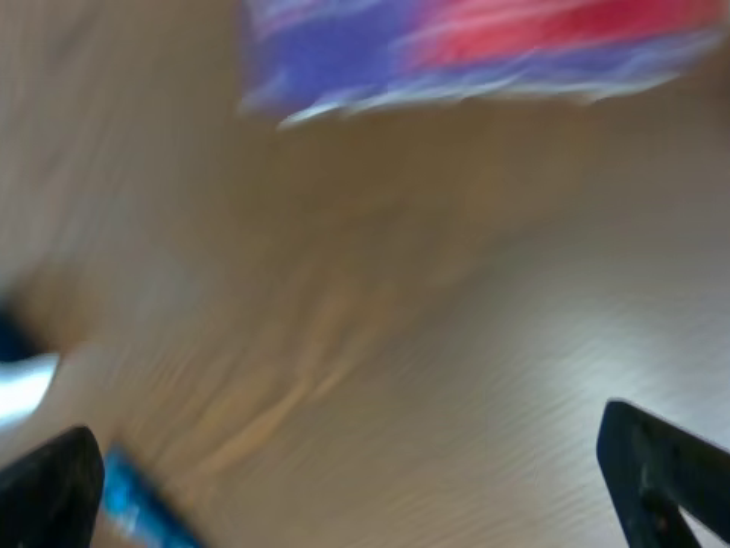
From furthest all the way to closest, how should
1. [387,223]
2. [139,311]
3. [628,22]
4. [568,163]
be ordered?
[139,311] → [387,223] → [568,163] → [628,22]

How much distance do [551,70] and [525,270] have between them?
0.077 m

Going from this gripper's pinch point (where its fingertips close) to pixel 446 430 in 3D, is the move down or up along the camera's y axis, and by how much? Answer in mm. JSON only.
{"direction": "down", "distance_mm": 47}

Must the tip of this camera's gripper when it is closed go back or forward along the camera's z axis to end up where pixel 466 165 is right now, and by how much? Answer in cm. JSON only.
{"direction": "forward", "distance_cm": 11.0}

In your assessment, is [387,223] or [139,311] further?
[139,311]

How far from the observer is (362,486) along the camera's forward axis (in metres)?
0.309

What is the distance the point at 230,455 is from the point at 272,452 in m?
0.049

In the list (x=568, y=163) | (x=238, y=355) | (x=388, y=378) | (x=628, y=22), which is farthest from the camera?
(x=238, y=355)

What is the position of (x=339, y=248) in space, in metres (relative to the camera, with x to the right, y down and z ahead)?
(-0.013, -0.013, 0.251)

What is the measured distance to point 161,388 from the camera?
1.263 feet

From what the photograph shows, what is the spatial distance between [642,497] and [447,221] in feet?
0.478

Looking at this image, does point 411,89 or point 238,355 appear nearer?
point 411,89

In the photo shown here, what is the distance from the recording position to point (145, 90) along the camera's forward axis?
275mm

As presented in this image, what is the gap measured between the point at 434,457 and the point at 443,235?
0.127m

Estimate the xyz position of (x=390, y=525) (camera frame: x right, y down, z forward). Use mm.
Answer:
(15, 158, 310)

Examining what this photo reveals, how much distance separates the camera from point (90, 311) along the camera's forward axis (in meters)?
0.395

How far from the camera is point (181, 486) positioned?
0.428 metres

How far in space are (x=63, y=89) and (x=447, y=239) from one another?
0.894ft

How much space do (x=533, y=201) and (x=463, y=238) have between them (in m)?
0.033

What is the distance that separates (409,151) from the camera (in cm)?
21.4

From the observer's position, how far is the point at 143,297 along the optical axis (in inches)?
13.81

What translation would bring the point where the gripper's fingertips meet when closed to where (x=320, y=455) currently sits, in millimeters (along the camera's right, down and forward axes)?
(-23, 83, 224)

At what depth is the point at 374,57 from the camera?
0.205 m

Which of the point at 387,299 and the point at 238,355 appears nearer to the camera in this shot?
the point at 387,299

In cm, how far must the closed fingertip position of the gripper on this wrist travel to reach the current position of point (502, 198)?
14.0

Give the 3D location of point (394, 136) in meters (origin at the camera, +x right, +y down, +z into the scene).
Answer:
(0.013, -0.060, 0.215)

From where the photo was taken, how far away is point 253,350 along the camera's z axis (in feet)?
1.026
